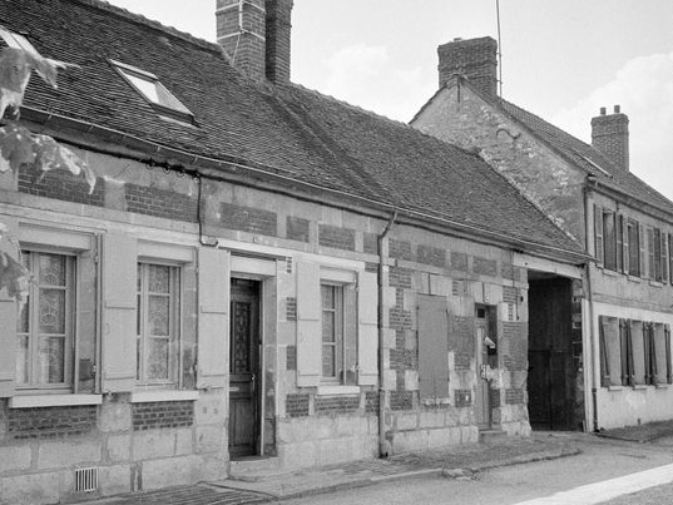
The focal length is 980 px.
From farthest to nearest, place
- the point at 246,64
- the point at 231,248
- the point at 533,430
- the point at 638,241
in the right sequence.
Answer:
the point at 638,241 → the point at 533,430 → the point at 246,64 → the point at 231,248

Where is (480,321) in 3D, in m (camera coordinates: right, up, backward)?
(2.68, -1.28, -18.05)

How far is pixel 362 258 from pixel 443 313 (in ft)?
8.41

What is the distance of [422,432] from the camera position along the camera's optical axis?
15.8 meters

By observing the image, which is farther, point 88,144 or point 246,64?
point 246,64

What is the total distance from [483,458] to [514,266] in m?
4.89

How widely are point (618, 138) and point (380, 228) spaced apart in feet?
62.2

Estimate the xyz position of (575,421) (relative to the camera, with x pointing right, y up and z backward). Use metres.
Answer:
(5.39, -3.81, -21.80)

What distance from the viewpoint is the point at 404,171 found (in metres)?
18.1

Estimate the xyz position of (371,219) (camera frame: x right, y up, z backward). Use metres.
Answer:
(0.53, 0.50, -14.81)

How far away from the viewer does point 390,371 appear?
15.1 metres

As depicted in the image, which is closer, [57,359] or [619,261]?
[57,359]

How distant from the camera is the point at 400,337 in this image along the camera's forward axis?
15.4 meters

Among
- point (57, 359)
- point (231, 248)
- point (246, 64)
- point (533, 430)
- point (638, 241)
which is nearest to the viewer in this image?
point (57, 359)

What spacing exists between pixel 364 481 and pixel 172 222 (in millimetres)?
4109

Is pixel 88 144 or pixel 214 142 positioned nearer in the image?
pixel 88 144

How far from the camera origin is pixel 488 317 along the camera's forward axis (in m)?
18.3

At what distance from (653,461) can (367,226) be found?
6727mm

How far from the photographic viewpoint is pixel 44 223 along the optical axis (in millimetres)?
9820

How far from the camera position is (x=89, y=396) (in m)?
10.1

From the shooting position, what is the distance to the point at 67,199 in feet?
33.0

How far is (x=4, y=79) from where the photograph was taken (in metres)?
3.12

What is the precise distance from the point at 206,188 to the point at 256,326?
7.09 ft
